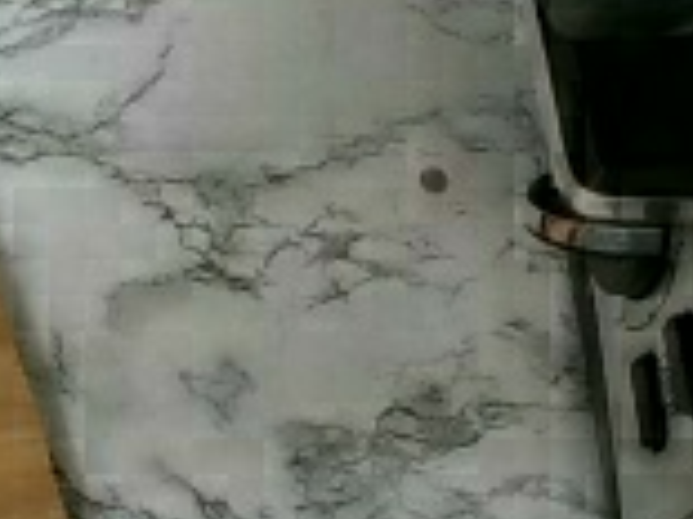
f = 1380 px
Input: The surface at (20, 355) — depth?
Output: The camera is 23.4 cm from the surface at (20, 355).
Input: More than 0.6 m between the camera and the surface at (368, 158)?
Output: no
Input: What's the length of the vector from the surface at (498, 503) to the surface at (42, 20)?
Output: 13.3 cm or so.
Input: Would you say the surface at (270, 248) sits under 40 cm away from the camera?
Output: yes
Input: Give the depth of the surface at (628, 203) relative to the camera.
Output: It's roughly 19.0 cm from the lens.
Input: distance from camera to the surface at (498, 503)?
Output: Depth: 25.4 cm.
